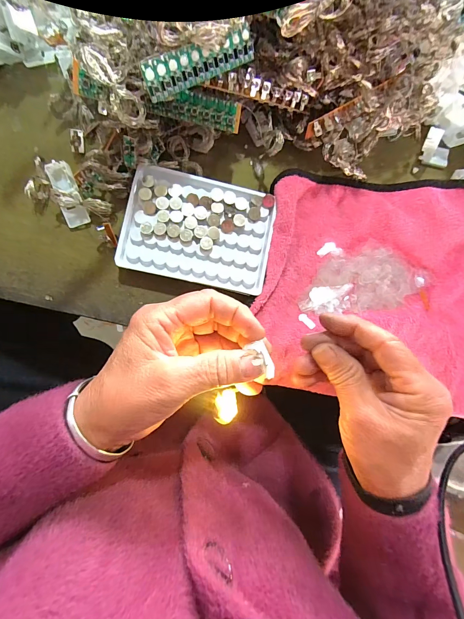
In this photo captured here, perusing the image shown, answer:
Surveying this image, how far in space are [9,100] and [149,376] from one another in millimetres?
286

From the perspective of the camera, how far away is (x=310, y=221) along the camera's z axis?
291 mm

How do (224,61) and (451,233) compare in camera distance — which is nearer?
(224,61)

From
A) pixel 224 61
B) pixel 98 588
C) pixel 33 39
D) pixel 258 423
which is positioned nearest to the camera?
pixel 98 588

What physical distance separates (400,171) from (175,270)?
25.6cm

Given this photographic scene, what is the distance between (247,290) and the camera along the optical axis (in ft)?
0.895

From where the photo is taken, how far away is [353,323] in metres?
0.218

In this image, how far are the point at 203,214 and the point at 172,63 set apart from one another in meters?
0.104

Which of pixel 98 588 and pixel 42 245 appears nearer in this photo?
pixel 98 588

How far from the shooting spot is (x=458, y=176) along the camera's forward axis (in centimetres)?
31.0

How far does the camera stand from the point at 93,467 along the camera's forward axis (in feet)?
0.643

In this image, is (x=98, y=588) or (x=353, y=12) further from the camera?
(x=353, y=12)

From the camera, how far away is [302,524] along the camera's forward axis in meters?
0.347

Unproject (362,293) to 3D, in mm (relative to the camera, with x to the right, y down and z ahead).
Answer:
(126, -15, 292)

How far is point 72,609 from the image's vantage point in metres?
0.150

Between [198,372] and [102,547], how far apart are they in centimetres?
12.0

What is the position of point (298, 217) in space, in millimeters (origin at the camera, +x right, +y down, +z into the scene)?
(64, -90, 292)

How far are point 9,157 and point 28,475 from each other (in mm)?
262

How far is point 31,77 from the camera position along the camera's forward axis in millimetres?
272

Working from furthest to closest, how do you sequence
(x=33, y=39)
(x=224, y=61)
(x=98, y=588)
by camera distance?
1. (x=33, y=39)
2. (x=224, y=61)
3. (x=98, y=588)

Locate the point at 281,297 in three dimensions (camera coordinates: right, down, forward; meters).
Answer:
(0.046, -0.012, 0.279)

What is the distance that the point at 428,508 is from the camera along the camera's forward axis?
201mm

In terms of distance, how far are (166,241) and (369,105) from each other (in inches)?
8.17
